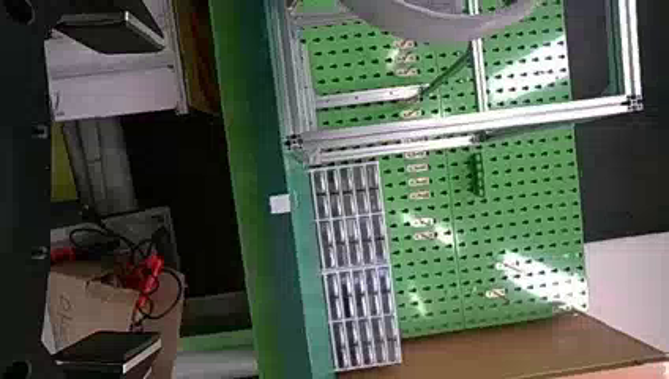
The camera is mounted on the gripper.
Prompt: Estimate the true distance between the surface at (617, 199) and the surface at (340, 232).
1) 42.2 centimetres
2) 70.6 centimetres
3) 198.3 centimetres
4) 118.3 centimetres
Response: 4)

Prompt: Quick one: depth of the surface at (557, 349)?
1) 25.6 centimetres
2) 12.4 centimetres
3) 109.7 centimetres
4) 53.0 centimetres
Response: 3)

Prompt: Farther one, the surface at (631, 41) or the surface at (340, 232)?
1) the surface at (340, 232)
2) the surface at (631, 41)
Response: 1)

